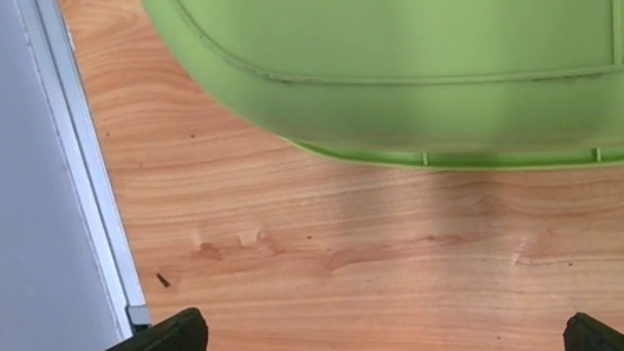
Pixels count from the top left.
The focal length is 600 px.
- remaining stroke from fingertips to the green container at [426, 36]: 4.0 centimeters
